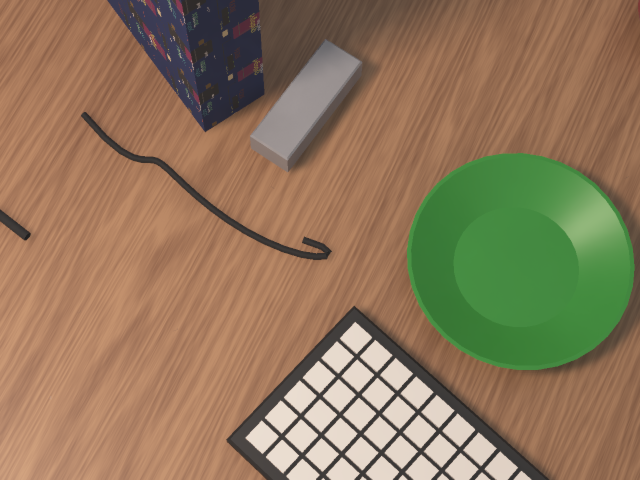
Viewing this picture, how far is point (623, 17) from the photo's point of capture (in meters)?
0.964

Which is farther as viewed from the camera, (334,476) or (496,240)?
(496,240)

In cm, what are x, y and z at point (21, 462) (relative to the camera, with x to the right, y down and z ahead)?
(-20.5, 15.3, 84.8)

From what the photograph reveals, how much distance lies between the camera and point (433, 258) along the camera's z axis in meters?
0.886

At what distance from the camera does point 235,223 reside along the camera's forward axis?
35.43 inches

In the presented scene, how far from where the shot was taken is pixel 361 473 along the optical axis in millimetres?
835

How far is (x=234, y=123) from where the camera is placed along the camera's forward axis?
93.1cm

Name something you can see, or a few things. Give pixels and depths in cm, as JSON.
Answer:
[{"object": "block", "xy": [306, 105], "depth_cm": 90.8}]

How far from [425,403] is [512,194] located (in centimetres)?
17.1

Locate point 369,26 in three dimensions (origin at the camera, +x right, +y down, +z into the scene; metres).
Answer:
(0.038, -0.166, 0.958)

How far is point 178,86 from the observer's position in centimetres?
91.2

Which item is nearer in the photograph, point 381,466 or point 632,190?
point 381,466

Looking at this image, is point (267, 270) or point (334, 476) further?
point (267, 270)

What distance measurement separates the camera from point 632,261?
2.877 feet

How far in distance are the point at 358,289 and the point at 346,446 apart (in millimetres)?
117

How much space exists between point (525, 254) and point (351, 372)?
0.516 feet

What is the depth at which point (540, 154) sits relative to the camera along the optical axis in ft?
3.040

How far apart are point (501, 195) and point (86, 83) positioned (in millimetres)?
325
